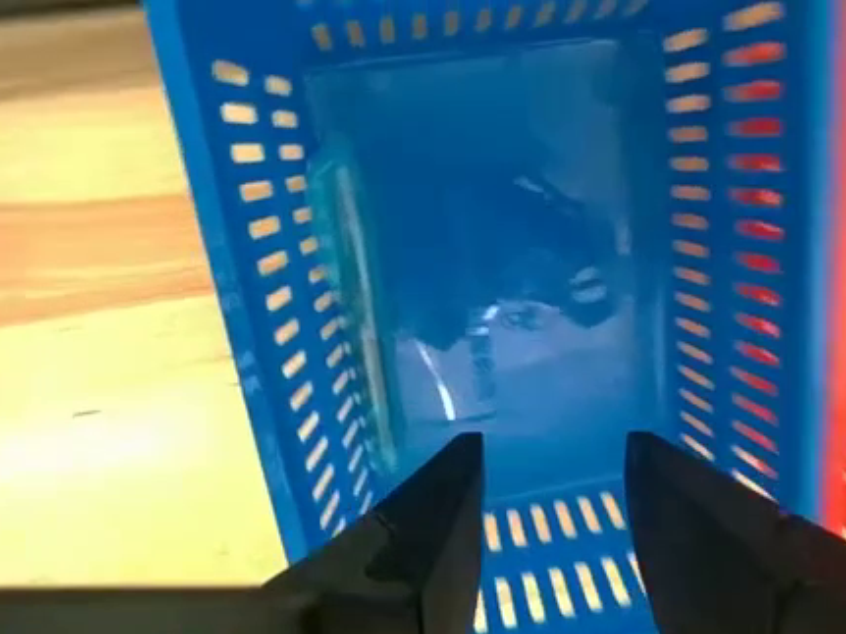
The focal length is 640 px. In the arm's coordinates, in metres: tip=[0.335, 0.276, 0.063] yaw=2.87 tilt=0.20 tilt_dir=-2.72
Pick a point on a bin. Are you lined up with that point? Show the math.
Bin: at (497, 293)
Spot straight below the gripper: (501, 368)
Offset right in the picture ≈ -0.002 m
Offset up in the picture ≈ 0.020 m
Picture right, in the arm's axes = (cos(yaw), sin(yaw)) = (cos(2.87), sin(2.87)) = (-0.963, 0.268)
Picture up, in the arm's axes = (-sin(yaw), cos(yaw)) = (-0.268, -0.963)
Move = offset right × picture right + offset up × picture up = -0.002 × (-0.963, 0.268) + 0.020 × (-0.268, -0.963) = (-0.003, -0.020) m
New position = tip + move = (0.335, 0.276) + (-0.003, -0.020) = (0.332, 0.256) m
Length of the move = √((-0.003)² + (-0.020)²) = 0.02022 m
Lined up (within 0.02 m)? 0.02022 ≥ 0.02, so no
